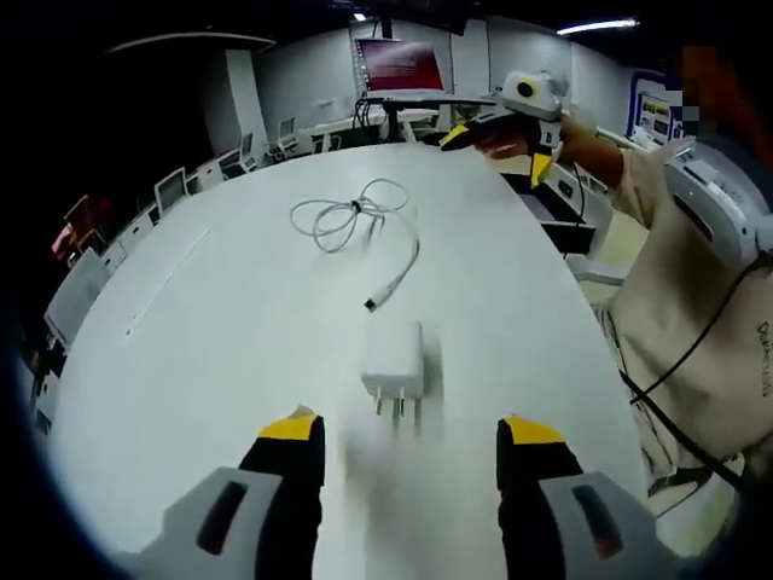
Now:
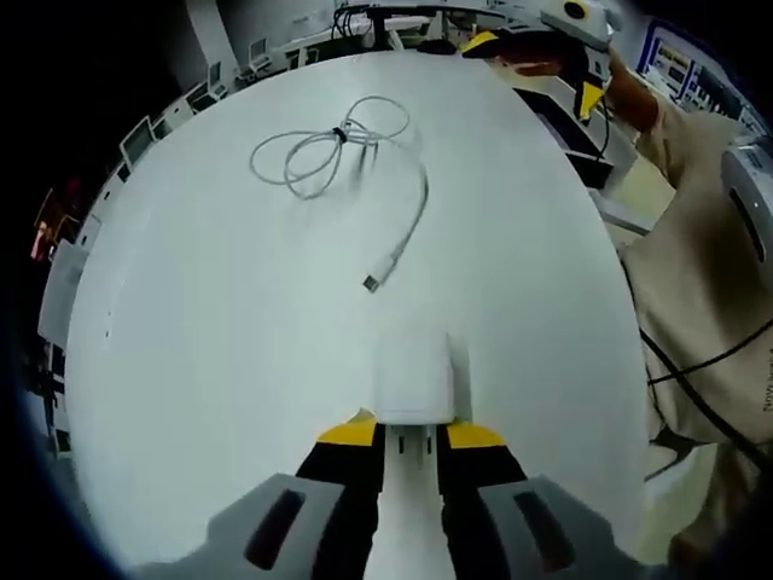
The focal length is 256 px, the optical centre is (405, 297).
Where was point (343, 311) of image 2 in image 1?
[347, 324]
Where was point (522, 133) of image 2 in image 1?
[500, 206]
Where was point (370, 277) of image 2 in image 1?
[370, 300]
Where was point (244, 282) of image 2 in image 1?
[271, 302]
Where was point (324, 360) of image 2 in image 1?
[327, 357]
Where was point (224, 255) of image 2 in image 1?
[255, 283]
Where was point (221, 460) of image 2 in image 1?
[214, 436]
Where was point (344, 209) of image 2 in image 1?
[356, 259]
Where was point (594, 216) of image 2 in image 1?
[558, 260]
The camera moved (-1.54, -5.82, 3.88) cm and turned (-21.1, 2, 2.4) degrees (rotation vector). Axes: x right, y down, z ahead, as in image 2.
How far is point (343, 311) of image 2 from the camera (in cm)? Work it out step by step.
In image 1: (347, 324)
Lens distortion: small
Corrected for the turn = (347, 324) rotated by (21.1, -2, -2.4) degrees = (335, 231)
Shift in y = 231 - 311 = -80 px
Pixels from centre = 231 - 297 = -66 px
Depth = (focal length · move down - pixels from centre · move ahead) / shift = (256 · (-5.82) - (-66) · 3.88) / (-80) = (-1489.92 - (-256.08)) / (-80) = -1233.84 / (-80) = 15.4 cm
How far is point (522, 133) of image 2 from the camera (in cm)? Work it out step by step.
In image 1: (500, 206)
Lens distortion: too large to triangulate
Depth by eye ≈ 22.0 cm
